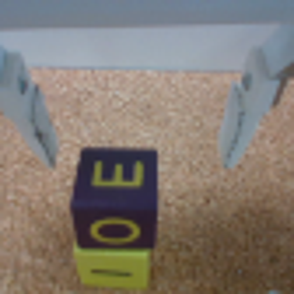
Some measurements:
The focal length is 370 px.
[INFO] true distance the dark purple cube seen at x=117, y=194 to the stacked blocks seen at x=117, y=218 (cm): 1.0
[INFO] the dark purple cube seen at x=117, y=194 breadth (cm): 3.4
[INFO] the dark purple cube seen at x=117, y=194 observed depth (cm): 15.0
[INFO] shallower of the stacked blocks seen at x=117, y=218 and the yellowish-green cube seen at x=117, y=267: stacked blocks
